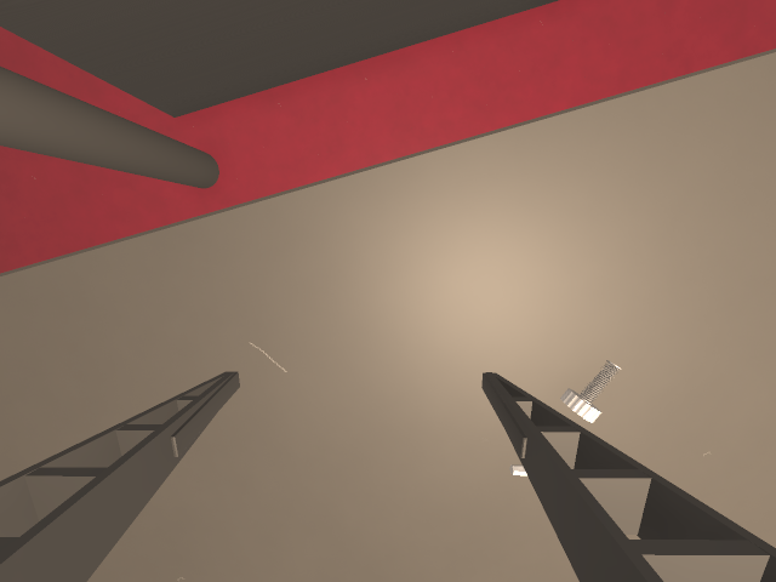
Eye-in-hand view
When the spot at (564, 143) and the spot at (251, 365) are compared by distance to the fingertips, the closer is the spot at (251, 365).
The bolt at (588, 395) sits 14.0 centimeters from the gripper's fingertips.
To center on the spot at (97, 250), the arm must translate left.
In the wrist camera image, pointing straight at the spot at (97, 250) requires the gripper to move up.
In the pointing direction, the distance still to close between the jaws and the spot at (97, 250) is 6.1 centimeters.
